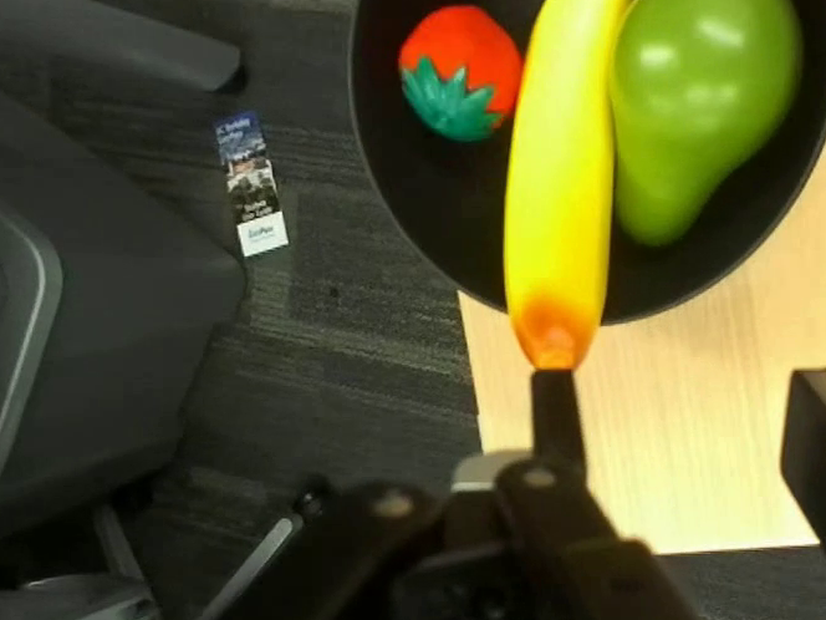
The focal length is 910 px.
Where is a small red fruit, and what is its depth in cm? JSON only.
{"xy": [468, 57], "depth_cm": 33.5}
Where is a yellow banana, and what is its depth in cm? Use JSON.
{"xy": [559, 183], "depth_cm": 29.8}
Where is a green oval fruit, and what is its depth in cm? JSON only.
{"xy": [703, 70], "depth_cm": 29.0}
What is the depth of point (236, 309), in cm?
147.5
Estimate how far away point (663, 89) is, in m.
0.295
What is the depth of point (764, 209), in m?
0.297
